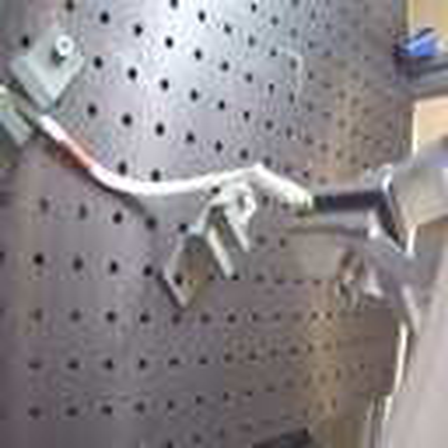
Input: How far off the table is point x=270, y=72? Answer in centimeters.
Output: 0.0
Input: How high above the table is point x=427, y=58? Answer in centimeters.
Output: 2.2
